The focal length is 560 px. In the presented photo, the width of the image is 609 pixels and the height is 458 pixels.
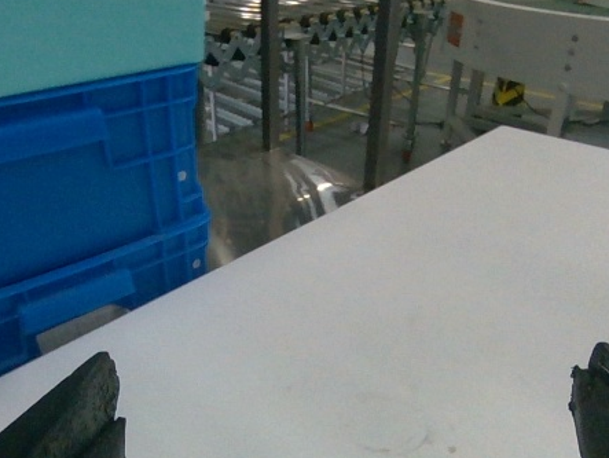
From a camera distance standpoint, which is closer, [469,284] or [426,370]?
[426,370]

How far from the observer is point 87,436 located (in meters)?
0.085

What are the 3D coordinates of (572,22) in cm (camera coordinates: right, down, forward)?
(80.2, -61.9, 167.9)

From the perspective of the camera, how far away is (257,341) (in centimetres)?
49.2

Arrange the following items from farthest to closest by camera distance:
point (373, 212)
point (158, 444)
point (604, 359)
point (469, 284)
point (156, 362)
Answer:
point (373, 212)
point (469, 284)
point (156, 362)
point (158, 444)
point (604, 359)

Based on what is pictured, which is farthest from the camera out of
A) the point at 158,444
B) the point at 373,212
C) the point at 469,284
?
the point at 373,212

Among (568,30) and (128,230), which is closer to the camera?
(128,230)

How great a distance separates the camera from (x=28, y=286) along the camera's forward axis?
0.474 metres

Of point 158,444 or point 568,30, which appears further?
point 568,30

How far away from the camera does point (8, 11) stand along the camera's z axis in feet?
1.300

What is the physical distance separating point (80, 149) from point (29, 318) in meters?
0.154

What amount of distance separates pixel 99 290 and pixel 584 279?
490 millimetres

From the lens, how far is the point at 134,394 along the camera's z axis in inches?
16.98

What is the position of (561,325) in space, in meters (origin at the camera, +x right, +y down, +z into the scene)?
(0.239, 0.090, 0.513)

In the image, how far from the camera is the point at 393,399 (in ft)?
1.406

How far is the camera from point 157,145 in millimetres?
527

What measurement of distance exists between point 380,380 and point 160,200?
0.903ft

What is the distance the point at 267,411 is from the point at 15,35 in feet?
1.092

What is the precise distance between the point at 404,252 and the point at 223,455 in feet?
1.086

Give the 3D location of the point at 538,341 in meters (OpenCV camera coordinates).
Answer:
(0.207, 0.101, 0.490)

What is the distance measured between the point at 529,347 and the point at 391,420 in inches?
6.21

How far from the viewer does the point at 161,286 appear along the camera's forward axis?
0.585 m

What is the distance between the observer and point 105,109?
0.477 metres
